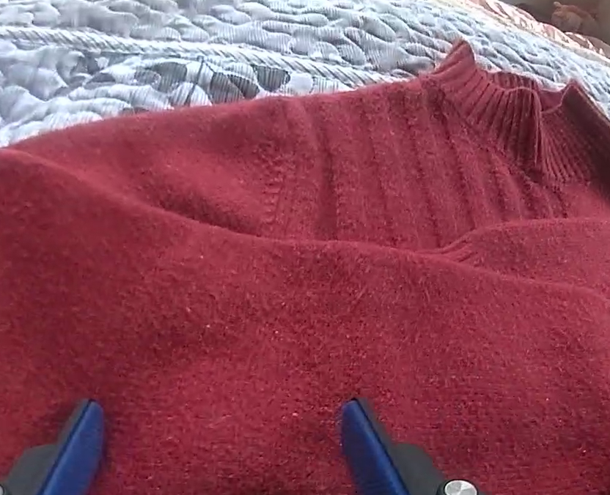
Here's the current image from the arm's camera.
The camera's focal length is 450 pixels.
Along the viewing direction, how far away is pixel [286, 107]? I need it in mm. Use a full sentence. Pixel [286, 107] sits 224 millimetres from the camera.
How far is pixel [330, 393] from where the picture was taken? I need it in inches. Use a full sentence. In this image, the depth of pixel [330, 393] is roughly 5.2 inches.
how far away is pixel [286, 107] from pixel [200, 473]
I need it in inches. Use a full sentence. The distance of pixel [200, 473] from pixel [286, 107] is about 7.0 inches.
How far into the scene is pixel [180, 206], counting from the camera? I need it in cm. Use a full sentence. From where the picture was taken, pixel [180, 206] is about 17.1 centimetres away.
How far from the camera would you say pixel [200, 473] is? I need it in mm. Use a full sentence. Looking through the camera, pixel [200, 473] is about 105 millimetres away.
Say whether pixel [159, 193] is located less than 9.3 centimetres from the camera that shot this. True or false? false
